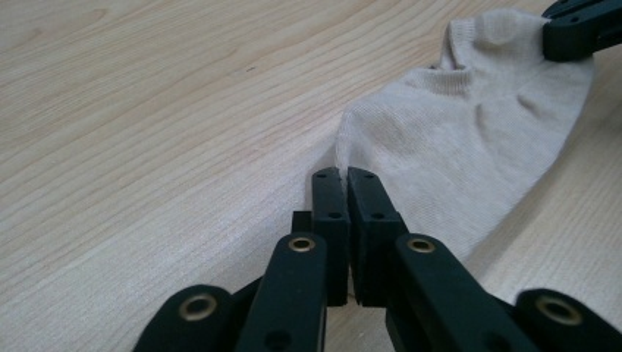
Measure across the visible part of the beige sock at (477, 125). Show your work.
Physical size ≈ 8.1 cm
Opposite edges: (415, 69), (537, 179)
Size in pixels = √((537 - 415)² + (179 - 69)²) = 164 px
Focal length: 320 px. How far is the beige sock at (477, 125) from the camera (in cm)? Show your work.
Distance from the camera = focal length · physical size / size in pixels = 320 · 8.1 / 164 = 15.8 cm
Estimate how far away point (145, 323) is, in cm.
12.5
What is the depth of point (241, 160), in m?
0.166
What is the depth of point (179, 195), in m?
0.154
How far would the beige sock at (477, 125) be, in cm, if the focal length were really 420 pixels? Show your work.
Distance from the camera = focal length · physical size / size in pixels = 420 · 8.1 / 164 = 20.7 cm
